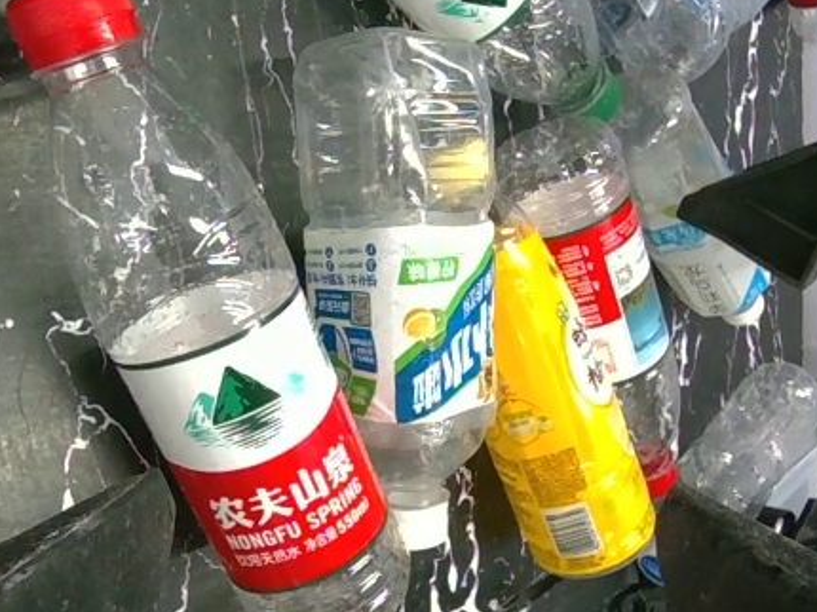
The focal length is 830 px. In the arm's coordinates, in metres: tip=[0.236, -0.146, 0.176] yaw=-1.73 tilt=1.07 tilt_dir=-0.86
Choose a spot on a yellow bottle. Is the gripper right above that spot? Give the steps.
Yellow bottle: pixel (559, 432)
Going straight down, the gripper lands at: (25, 397)
Offset right in the picture: about 0.211 m
Offset up in the picture: about -0.036 m
Picture right, in the arm's axes = (cos(yaw), sin(yaw)) = (cos(-1.73), sin(-1.73)) = (-0.159, -0.987)
Picture up, in the arm's axes = (-sin(yaw), cos(yaw)) = (0.987, -0.159)
Move = offset right * picture right + offset up * picture up = 0.211 * (-0.159, -0.987) + (-0.036) * (0.987, -0.159) = (-0.069, -0.203) m
Goal = tip + move = (0.236, -0.146) + (-0.069, -0.203) = (0.167, -0.349) m
Length of the move = sqrt((-0.069)^2 + (-0.203)^2) = 0.214 m
Lined up (within 0.02 m)? 0.214 >= 0.02, so no
